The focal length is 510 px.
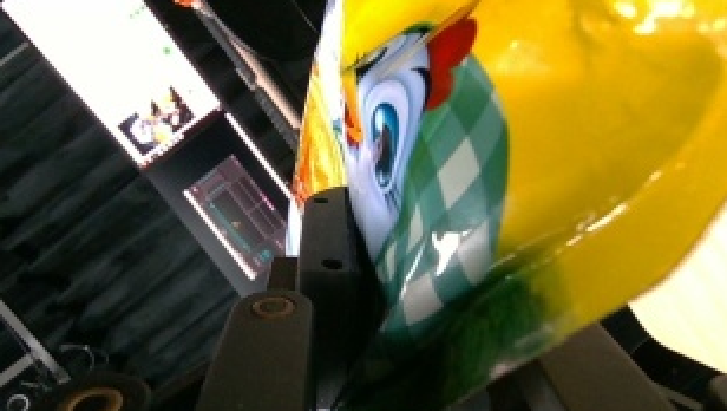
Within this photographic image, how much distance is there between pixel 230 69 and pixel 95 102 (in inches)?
22.77

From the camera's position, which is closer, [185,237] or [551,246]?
[551,246]

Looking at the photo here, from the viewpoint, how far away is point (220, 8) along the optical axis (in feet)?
4.21

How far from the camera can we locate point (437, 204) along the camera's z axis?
0.07 meters

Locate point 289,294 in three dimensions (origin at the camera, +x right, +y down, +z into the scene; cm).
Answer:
(-1.2, 1.4, 8.2)

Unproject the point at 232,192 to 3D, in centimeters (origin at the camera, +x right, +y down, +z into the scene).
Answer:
(-51.6, -4.9, 200.9)

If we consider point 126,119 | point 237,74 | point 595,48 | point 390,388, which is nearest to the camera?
point 595,48

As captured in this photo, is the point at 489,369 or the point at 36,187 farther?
the point at 36,187

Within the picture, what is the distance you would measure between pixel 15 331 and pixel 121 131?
1.18 m

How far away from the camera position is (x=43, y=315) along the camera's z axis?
7.858ft

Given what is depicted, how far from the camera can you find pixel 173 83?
6.657 feet

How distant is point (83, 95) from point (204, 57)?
537 mm

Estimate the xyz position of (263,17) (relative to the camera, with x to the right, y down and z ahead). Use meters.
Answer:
(-0.255, -0.474, 1.317)

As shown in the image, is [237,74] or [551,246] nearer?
[551,246]

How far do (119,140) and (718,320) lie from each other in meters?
2.04

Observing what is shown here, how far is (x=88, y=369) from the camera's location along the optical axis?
7.832 feet

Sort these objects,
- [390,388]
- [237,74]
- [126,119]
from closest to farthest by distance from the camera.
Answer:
[390,388], [126,119], [237,74]

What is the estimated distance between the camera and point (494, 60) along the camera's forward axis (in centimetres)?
6.4

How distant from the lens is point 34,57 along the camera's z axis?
2.53 m

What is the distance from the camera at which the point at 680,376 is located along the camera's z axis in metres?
1.28

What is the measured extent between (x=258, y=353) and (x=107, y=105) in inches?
86.95

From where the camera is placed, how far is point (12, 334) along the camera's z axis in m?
2.35

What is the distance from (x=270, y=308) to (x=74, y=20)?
7.646ft
